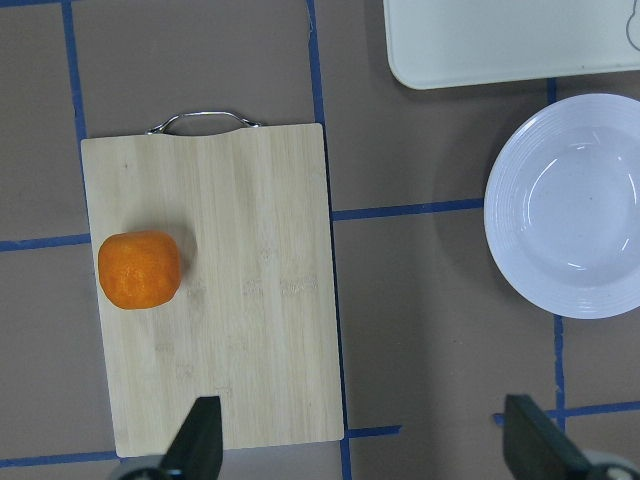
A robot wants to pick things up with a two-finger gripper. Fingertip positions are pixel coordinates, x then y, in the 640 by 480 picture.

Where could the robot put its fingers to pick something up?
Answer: [[95, 274], [189, 263]]

